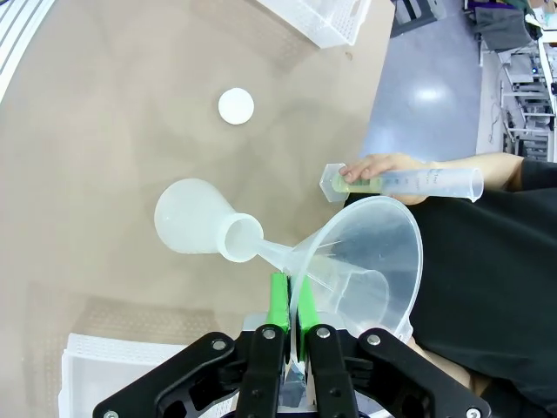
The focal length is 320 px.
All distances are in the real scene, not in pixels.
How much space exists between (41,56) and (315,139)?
456 mm

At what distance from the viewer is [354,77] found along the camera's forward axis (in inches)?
22.84

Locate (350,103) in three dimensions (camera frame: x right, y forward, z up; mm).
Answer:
(133, 580, 218)

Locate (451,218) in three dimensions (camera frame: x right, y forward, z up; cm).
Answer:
(29.0, 48.9, -0.6)

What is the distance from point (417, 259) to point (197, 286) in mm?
361

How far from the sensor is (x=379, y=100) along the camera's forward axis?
6.105 feet

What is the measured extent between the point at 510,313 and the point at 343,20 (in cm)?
57.6

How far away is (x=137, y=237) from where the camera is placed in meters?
0.393

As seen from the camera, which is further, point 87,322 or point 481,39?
point 481,39

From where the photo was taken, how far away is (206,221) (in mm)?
313

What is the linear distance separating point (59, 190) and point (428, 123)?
8.177 ft

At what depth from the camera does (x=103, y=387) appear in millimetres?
375

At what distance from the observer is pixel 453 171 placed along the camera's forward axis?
346 millimetres

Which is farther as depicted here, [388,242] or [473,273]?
[473,273]

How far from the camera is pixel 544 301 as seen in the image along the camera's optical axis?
0.343m

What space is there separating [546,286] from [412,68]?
2163 mm

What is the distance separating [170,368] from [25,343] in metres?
0.410

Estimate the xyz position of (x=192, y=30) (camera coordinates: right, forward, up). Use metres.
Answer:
(-0.130, 0.392, 0.268)

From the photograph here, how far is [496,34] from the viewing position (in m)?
2.242

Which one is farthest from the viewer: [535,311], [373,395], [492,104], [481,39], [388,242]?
[492,104]

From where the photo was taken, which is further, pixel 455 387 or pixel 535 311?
pixel 535 311

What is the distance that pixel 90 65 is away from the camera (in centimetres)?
32.1

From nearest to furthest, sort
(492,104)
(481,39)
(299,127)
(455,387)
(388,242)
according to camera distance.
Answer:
(455,387), (388,242), (299,127), (481,39), (492,104)
